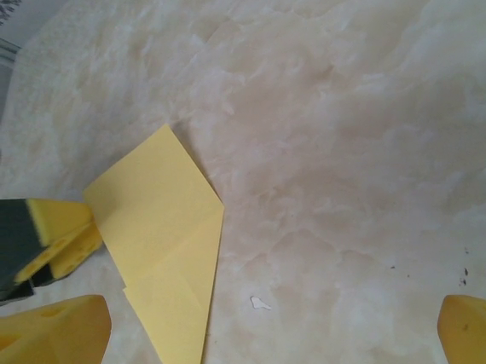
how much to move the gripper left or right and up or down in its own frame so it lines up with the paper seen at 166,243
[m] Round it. To center the paper seen at 166,243 on the tool axis, the gripper moves 0.08 meters left and 0.08 meters down.
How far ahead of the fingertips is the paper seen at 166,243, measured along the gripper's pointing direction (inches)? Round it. Approx. 6 inches.
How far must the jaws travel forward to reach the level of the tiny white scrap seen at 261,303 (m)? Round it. 0.09 meters.
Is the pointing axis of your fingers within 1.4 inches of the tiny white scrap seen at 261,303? no
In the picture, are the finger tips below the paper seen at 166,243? Yes.
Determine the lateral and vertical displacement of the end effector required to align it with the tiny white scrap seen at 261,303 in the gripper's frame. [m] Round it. Move the gripper 0.01 meters left and 0.08 meters down.
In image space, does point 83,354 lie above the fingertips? No.
